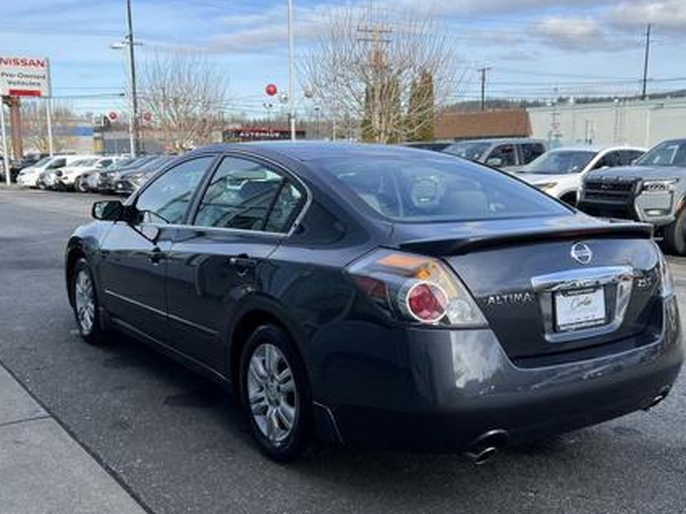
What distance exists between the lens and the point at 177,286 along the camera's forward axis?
458 cm

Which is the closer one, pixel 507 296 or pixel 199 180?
pixel 507 296

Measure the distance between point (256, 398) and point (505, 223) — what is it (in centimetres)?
153

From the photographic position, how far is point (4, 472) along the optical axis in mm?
3749

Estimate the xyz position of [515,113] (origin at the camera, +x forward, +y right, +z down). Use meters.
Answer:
(61.54, 13.54, -11.20)

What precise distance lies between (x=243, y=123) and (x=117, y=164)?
3787 cm

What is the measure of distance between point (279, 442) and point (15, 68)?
56.7 meters

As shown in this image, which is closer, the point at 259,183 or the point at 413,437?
the point at 413,437

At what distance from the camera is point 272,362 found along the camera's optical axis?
149 inches

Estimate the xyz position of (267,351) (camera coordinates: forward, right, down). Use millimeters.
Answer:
(3811, -371, 468)

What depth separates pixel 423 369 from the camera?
2977 millimetres

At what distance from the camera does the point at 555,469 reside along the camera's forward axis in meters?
3.77

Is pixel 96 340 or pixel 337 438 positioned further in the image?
pixel 96 340

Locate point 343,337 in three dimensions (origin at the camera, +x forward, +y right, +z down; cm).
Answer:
(322, 0, 34)

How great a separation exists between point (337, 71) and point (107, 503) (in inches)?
1152

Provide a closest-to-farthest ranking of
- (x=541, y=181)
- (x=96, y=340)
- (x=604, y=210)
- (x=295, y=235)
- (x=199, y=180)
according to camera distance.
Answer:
(x=295, y=235) < (x=199, y=180) < (x=96, y=340) < (x=604, y=210) < (x=541, y=181)

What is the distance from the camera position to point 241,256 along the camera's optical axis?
3.97 meters

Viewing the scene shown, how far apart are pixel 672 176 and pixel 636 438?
8889 mm

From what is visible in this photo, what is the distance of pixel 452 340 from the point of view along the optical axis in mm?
2992

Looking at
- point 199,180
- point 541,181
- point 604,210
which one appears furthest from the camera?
point 541,181

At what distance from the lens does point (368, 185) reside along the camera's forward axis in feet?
12.7

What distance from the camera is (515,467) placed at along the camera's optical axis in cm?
380

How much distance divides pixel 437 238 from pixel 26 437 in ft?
8.47
